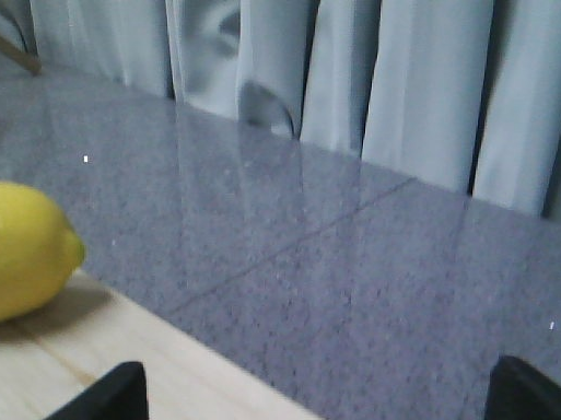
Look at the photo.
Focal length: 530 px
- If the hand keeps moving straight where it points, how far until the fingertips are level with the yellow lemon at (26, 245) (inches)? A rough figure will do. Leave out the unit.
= 5
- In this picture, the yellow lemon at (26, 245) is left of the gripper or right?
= left
